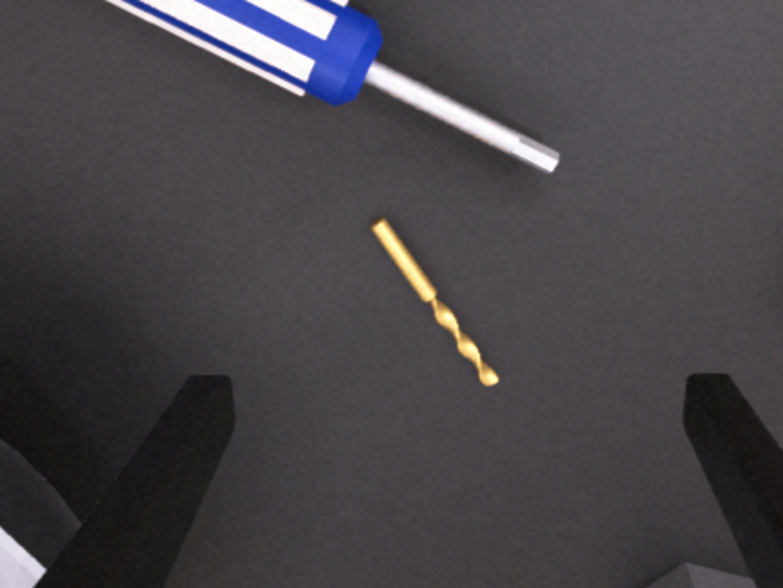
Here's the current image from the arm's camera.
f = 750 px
What's the fingertip-to-target distance if the target is the screwdriver at (235,2)?
A) 9 cm
B) 13 cm
=> A
What's the fingertip-to-target distance if the target is the drill bit at (430,294)?
A) 3 cm
B) 7 cm
=> B
